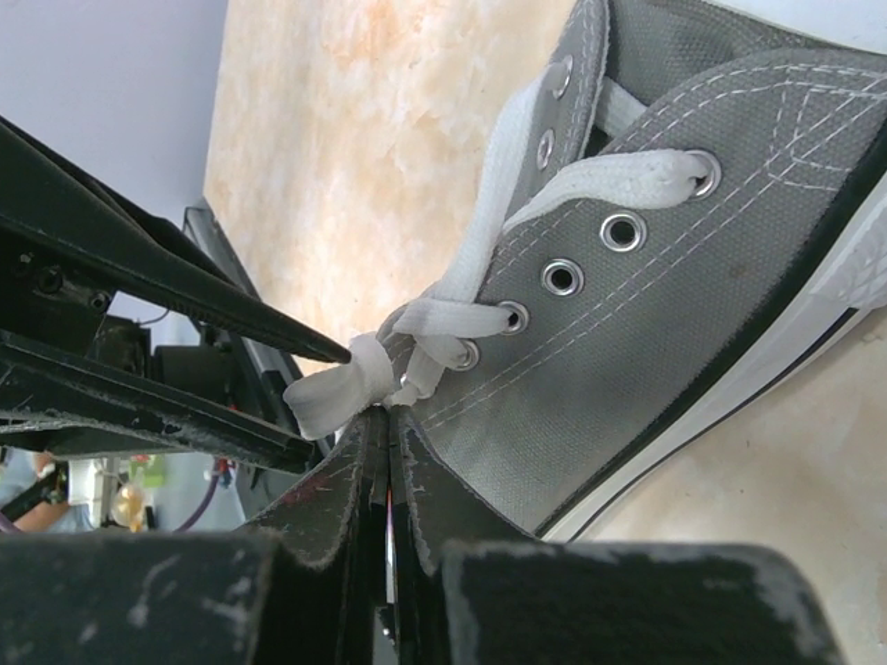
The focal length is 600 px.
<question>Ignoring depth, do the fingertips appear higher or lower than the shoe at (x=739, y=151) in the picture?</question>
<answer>Lower</answer>
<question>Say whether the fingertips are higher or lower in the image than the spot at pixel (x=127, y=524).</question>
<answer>Higher</answer>
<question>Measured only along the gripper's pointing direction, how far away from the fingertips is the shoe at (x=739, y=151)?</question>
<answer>Around 12 millimeters</answer>
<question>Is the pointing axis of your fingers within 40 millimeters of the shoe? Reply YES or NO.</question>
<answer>NO</answer>
